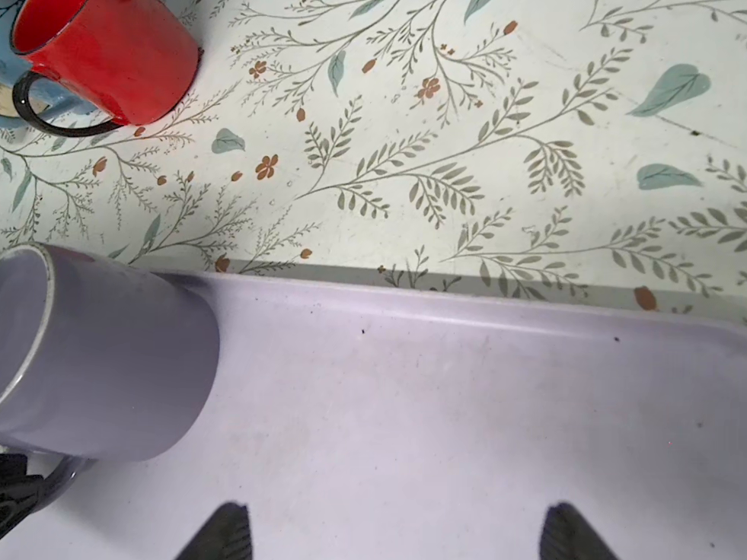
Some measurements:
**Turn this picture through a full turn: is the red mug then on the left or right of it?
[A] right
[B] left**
B

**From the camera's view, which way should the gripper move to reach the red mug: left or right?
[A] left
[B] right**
A

